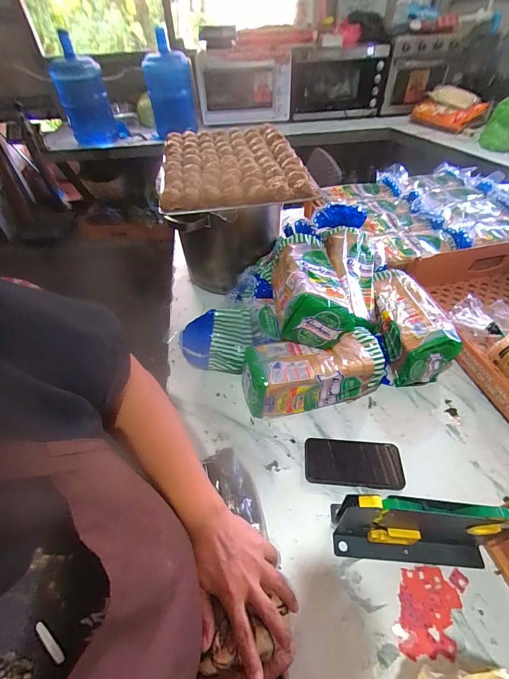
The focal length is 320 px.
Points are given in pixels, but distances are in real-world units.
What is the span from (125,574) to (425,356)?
2.020 ft

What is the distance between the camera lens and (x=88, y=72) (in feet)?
5.65

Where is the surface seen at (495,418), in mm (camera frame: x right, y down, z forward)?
(481, 158, 637)

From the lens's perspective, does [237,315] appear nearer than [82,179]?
Yes

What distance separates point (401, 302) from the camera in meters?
0.72

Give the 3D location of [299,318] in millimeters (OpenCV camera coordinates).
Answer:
(84, -39, 594)

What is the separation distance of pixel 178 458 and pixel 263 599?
0.18 metres

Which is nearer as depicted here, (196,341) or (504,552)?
(504,552)

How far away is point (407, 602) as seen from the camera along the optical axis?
0.44 m

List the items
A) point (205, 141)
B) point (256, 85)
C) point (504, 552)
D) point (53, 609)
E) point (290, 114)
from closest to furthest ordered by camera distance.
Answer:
point (53, 609), point (504, 552), point (205, 141), point (256, 85), point (290, 114)

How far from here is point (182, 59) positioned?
1802 millimetres

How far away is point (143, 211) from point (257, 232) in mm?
1953

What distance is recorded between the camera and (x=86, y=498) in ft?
0.68

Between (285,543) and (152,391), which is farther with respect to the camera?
(285,543)

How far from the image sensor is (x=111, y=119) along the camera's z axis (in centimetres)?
191.7

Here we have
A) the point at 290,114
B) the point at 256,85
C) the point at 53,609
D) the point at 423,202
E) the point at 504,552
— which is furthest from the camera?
the point at 290,114

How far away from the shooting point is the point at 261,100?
217.2cm

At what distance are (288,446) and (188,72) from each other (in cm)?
219.3

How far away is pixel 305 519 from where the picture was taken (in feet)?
1.71

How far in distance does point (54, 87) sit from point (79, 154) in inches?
14.78

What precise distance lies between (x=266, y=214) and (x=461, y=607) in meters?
0.72

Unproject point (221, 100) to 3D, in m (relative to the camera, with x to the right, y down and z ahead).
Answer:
(-0.216, -1.565, 2.085)

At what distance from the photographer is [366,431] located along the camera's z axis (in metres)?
0.62
